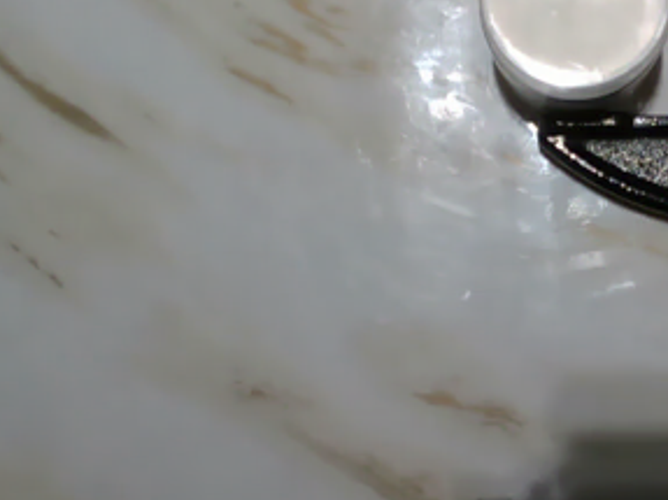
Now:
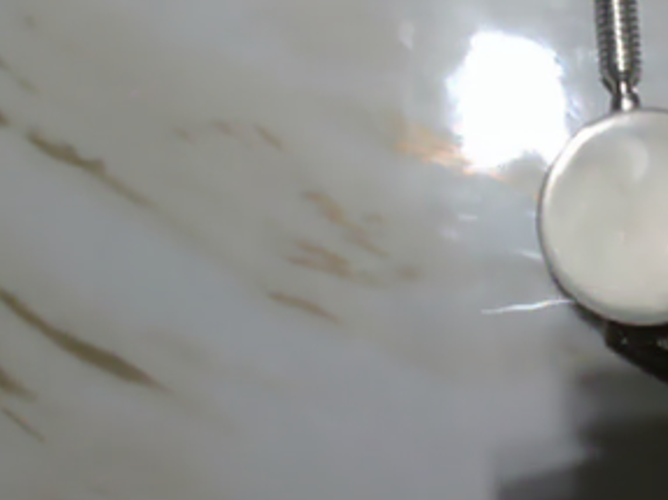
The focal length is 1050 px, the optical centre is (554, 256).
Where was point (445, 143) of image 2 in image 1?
out of view
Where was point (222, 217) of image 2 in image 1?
out of view
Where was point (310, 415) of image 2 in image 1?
[257, 187]
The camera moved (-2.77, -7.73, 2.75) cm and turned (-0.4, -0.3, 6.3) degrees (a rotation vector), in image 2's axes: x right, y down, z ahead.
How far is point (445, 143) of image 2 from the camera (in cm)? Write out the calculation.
Match in image 1: out of view, so can't triangulate
Estimated depth ≈ 39.4 cm
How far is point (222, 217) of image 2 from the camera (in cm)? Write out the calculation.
Match in image 1: out of view, so can't triangulate
Estimated depth ≈ 39.5 cm
